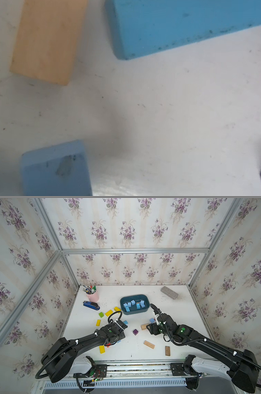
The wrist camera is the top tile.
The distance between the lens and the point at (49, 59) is 9.0 cm.
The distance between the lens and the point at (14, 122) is 10.1 cm.
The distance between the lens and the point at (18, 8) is 9.4 cm.
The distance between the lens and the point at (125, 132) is 12.2 cm.
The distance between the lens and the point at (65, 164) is 10.0 cm.
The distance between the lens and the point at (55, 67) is 9.1 cm.
